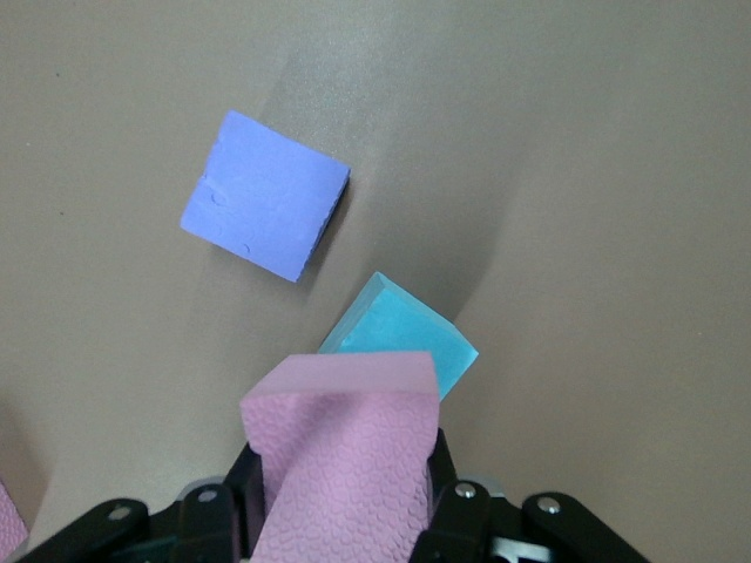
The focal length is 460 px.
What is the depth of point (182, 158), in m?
0.255
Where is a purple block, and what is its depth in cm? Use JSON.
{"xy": [264, 198], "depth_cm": 20.5}
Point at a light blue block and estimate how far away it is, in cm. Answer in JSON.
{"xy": [387, 319], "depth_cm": 21.9}
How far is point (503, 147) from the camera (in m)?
0.264
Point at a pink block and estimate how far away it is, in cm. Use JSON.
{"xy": [343, 425], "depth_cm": 13.6}
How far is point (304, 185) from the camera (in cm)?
20.5
